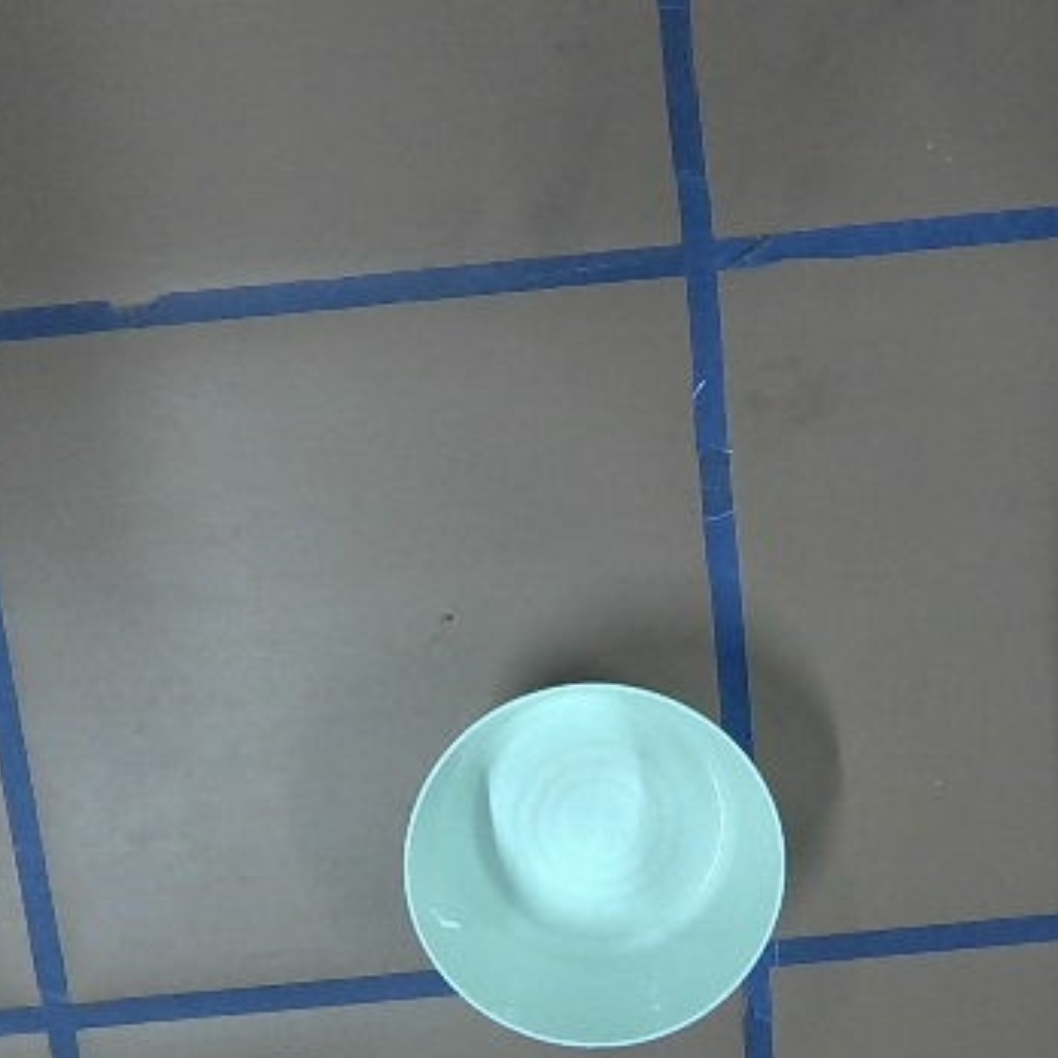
Q: Camera distance of the mint-green bowl? (Unit: cm)
A: Estimated at 48.3 cm.
Q: Would you mind estimating how wide the mint-green bowl is? (Unit: cm)
A: 12.1 cm, roughly.
